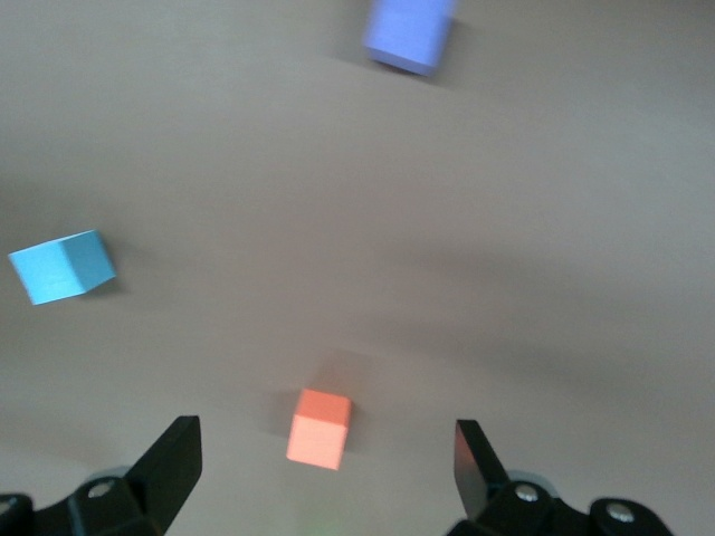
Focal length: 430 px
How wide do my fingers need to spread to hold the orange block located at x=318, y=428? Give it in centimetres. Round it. Roughly 7 cm.
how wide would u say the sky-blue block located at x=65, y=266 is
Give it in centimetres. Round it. Roughly 6 cm.
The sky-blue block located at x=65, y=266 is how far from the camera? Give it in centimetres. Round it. Roughly 46 cm.
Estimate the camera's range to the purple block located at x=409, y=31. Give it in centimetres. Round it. Roughly 37 cm.
